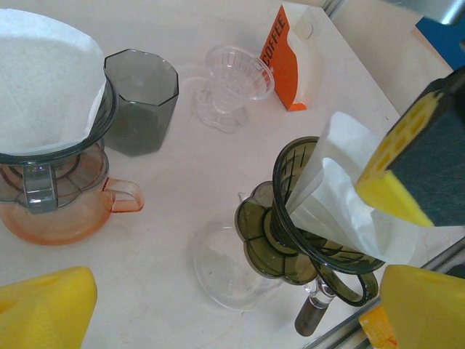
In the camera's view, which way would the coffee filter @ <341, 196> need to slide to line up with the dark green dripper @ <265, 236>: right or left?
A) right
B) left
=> B)
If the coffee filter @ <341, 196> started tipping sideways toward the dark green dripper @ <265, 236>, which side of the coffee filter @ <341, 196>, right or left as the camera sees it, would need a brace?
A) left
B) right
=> A)
